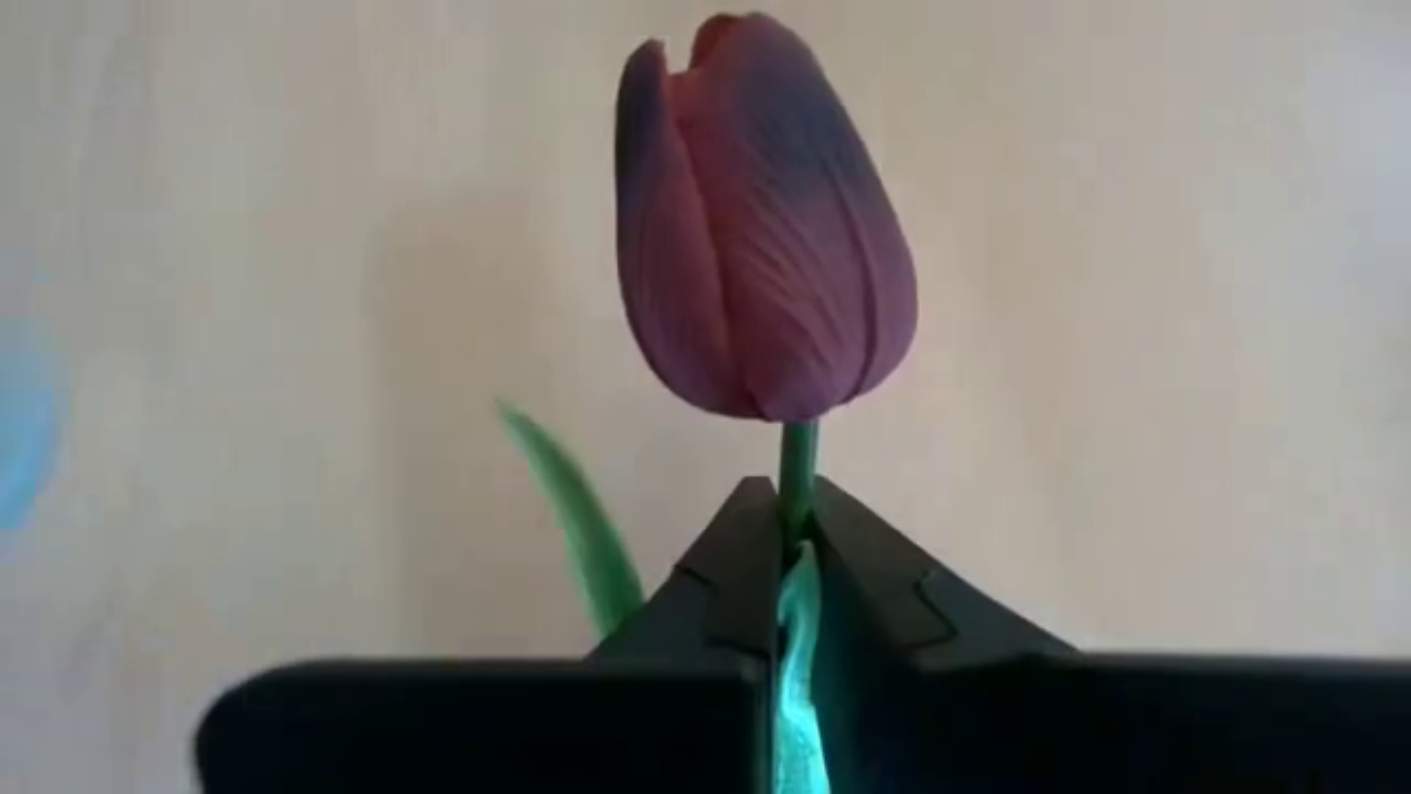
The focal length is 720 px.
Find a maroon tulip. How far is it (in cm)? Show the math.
Pixel: (766, 274)
Opposite edges: (688, 70), (817, 414)
Apparent span = √((817 - 688)² + (414 - 70)²) = 367 px
Actual span ≈ 4.4 cm
Depth = focal length × actual span / apparent span = 720 × 4.4 / 367 = 8.6 cm
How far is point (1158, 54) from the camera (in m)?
0.195
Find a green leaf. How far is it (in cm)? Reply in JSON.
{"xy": [609, 583], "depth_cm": 15.9}
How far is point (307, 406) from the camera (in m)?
0.166
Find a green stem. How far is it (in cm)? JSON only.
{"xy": [796, 470], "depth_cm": 9.8}
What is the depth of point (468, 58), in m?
0.188
